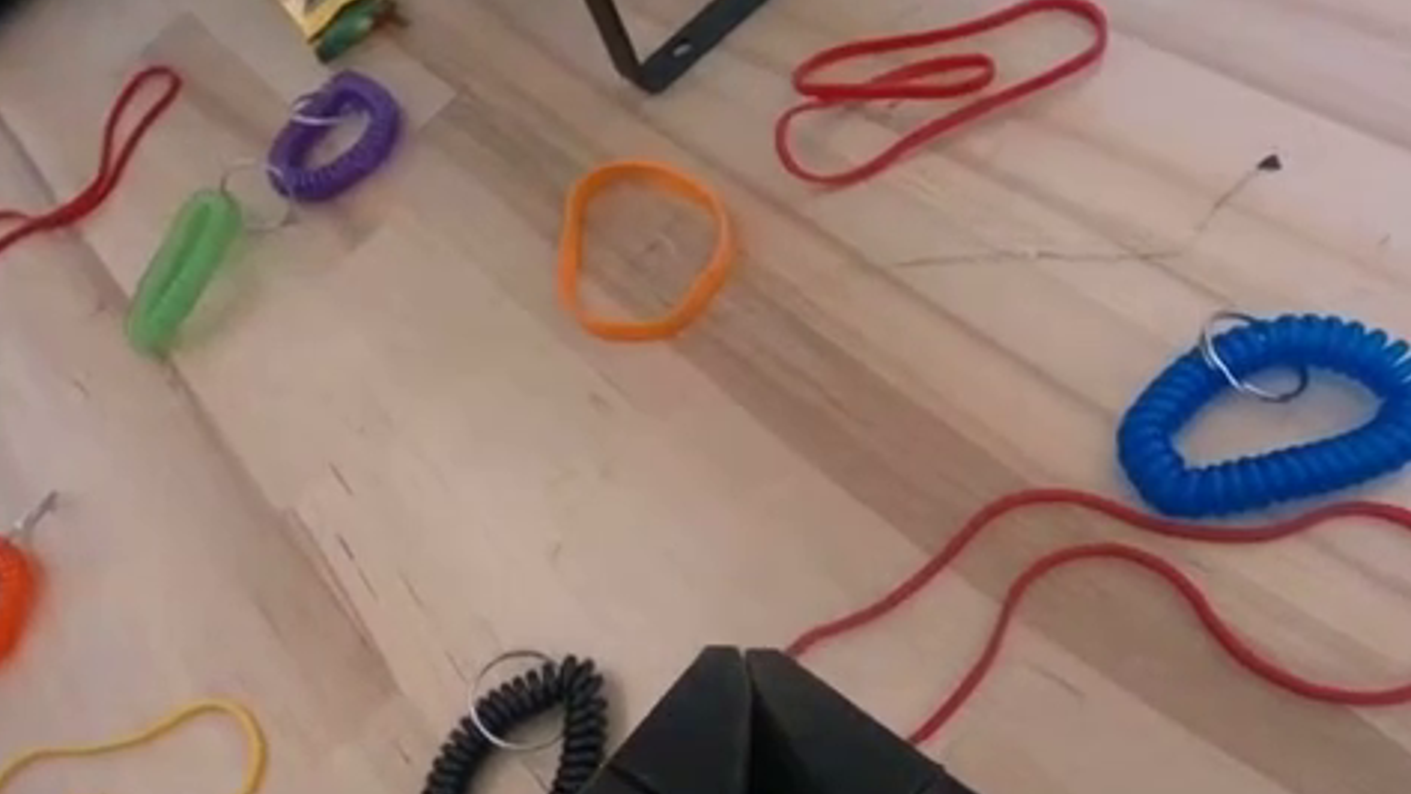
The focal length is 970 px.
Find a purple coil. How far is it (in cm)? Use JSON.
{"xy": [350, 94], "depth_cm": 34.8}
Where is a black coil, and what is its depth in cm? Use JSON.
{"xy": [562, 688], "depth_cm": 22.2}
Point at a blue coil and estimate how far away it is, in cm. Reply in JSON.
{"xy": [1305, 344], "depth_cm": 19.7}
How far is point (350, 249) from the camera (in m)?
0.32
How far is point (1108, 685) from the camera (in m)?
0.19
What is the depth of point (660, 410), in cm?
25.2
